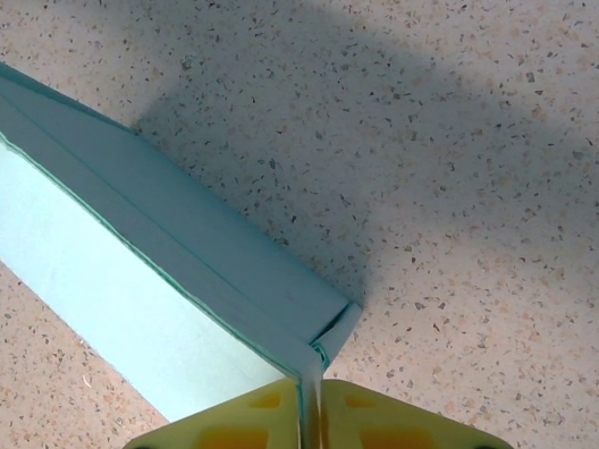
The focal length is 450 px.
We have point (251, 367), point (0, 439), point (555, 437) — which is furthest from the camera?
point (0, 439)

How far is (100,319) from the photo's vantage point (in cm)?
11.5

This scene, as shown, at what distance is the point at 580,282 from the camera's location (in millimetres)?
188

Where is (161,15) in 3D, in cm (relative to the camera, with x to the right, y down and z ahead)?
(-7.4, -11.2, 24.0)

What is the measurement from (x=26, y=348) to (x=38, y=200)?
173mm

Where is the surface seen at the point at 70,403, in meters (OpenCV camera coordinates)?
(-0.124, 0.097, 0.238)

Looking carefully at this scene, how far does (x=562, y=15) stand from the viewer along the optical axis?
0.643ft

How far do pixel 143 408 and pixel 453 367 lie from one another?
15.7 cm

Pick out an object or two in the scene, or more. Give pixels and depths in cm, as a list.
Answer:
- box (110,254): 10.9 cm

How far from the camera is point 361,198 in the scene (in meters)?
0.210

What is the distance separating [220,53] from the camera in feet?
0.758

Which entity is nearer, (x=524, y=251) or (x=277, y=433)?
(x=277, y=433)

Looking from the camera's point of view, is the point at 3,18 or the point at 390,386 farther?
the point at 3,18

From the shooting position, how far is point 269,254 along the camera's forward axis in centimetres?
18.3

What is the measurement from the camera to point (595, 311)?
18.6 centimetres

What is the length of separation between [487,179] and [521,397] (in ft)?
0.319

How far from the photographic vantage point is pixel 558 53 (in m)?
0.195

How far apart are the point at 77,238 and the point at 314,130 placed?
0.132 metres
